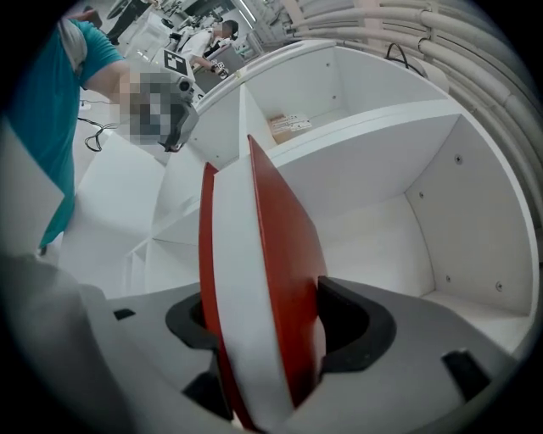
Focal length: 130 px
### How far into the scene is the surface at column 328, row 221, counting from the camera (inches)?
12.3

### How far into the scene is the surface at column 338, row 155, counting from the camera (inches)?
4.7

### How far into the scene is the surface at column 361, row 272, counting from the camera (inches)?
9.7

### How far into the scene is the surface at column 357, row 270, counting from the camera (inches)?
9.9

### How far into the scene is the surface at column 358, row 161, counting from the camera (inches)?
5.2

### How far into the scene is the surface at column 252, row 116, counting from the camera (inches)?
9.1

